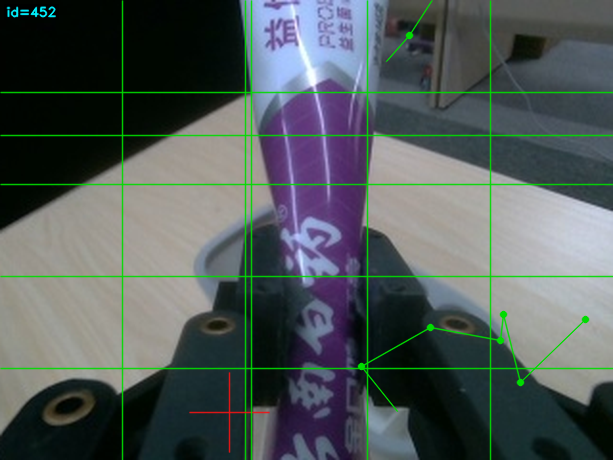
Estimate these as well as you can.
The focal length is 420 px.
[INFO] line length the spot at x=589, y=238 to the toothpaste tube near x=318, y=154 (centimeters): 35.0
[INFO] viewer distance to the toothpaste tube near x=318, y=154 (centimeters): 8.7
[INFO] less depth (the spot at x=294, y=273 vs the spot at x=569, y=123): spot at x=294, y=273
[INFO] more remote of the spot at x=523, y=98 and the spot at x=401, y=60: spot at x=401, y=60
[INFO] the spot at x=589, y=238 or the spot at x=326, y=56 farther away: spot at x=589, y=238
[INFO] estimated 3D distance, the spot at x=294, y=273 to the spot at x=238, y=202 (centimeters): 35.7
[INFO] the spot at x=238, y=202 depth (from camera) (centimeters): 43.5
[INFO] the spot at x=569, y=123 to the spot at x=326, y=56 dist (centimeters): 175.7
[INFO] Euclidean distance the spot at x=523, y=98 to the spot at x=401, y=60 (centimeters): 60.7
